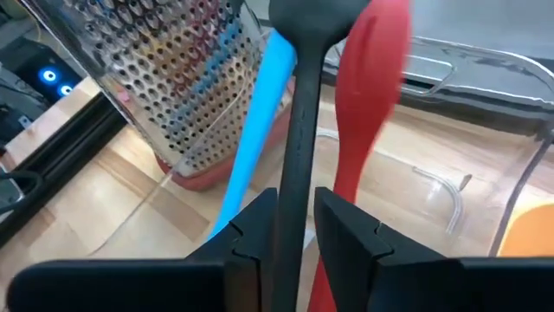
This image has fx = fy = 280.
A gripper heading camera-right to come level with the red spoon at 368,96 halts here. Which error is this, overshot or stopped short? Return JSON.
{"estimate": "stopped short"}
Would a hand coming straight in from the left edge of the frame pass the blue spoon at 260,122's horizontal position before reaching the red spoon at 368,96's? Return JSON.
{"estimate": "yes"}
